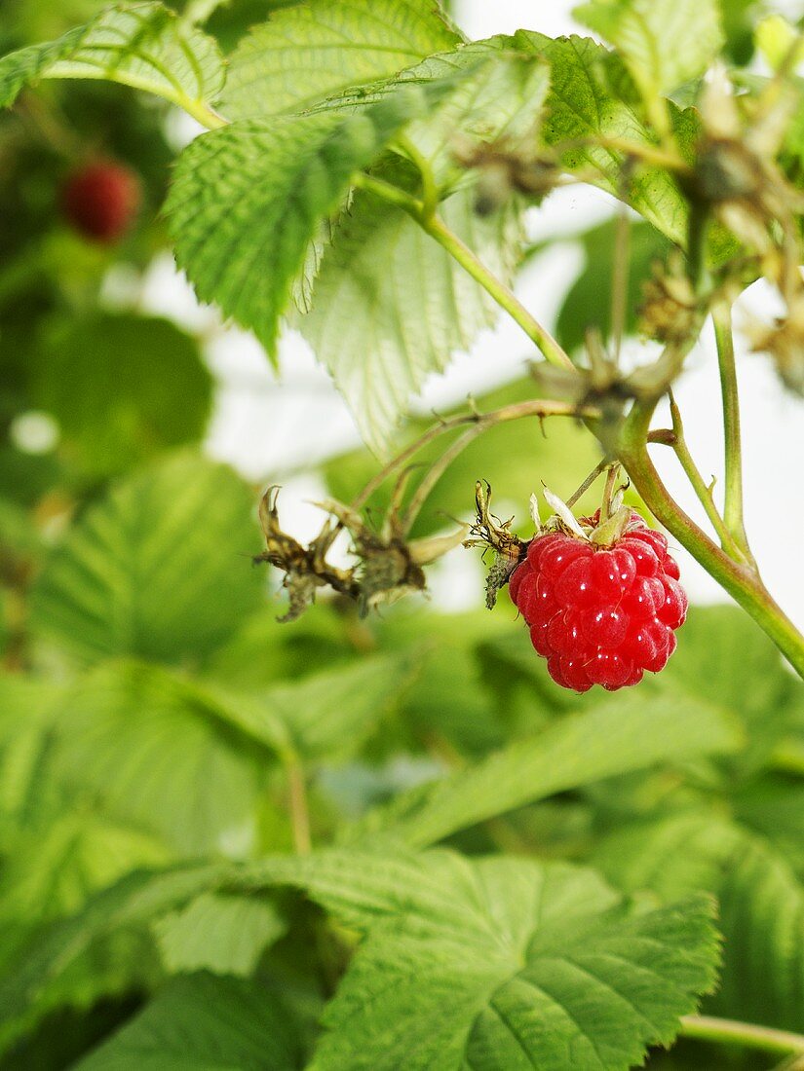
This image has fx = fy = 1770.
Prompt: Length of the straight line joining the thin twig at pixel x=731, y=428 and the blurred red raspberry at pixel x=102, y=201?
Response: About 320 mm

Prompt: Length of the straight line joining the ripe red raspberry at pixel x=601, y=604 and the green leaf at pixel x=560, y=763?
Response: About 91 mm

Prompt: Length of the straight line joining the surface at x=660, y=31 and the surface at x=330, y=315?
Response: About 63 mm

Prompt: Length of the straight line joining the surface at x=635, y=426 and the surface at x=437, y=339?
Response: About 56 mm

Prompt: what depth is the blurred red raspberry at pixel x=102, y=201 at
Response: About 468 mm

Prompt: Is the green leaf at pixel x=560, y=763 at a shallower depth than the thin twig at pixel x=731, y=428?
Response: No

